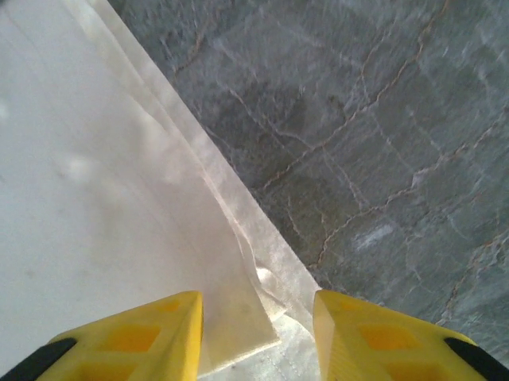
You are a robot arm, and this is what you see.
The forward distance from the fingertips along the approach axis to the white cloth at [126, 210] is 2.8cm.
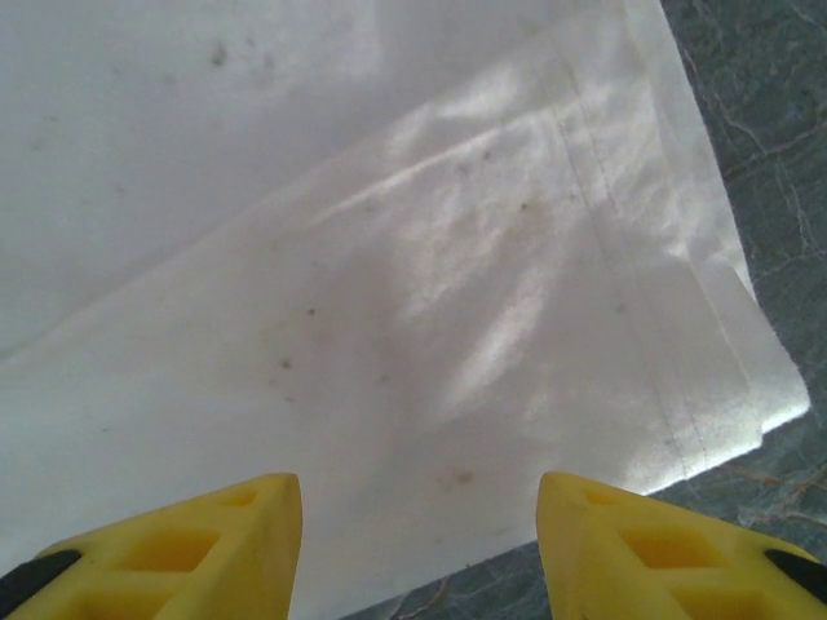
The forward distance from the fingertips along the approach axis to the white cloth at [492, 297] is 5.1cm.
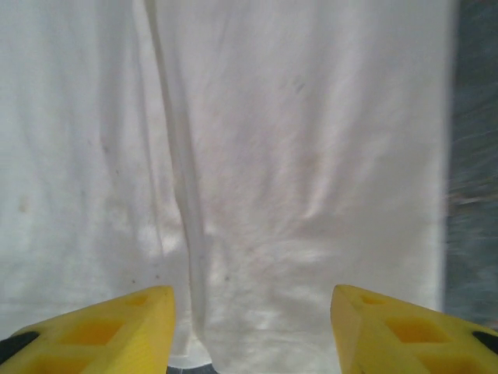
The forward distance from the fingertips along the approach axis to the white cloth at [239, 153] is 7.5cm.
